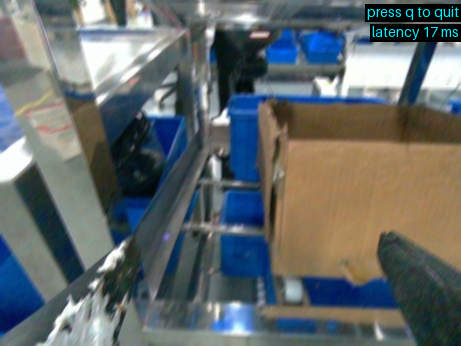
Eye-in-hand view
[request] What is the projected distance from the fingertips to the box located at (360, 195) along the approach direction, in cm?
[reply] 19.6 cm.
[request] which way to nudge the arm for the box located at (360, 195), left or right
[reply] Right.
